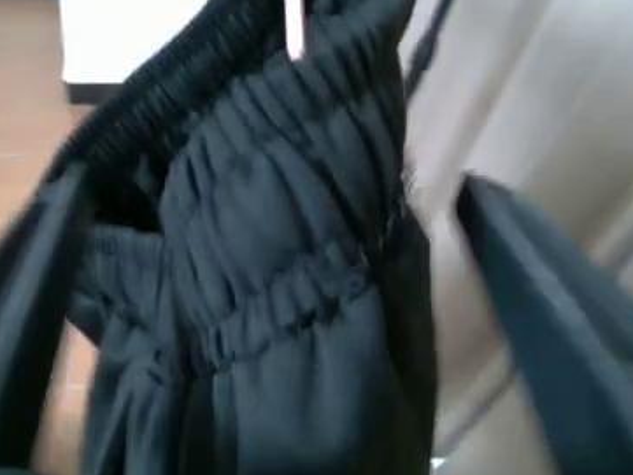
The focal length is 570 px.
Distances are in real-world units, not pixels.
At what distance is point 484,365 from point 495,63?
55.4 centimetres

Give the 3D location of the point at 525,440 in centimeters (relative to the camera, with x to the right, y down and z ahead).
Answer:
(36.6, 36.2, 108.0)

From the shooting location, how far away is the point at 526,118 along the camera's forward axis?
0.989 m

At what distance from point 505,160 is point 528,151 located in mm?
58

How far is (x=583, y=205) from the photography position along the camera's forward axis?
914mm

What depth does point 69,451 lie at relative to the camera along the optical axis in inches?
44.01

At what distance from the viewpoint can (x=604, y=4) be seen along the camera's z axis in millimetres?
824

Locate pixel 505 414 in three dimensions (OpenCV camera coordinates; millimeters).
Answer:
(337, 320, 1091)

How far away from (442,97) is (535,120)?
0.242 m

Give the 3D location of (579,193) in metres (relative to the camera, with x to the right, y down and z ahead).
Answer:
(0.393, -0.068, 0.916)

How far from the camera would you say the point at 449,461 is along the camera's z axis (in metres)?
1.264

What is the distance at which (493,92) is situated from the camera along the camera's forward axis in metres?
1.053

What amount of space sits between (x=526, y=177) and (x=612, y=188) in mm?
158

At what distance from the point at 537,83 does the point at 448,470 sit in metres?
0.816

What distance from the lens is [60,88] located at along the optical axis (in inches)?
76.44

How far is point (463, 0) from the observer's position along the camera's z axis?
1066 mm

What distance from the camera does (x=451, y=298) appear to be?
1241mm
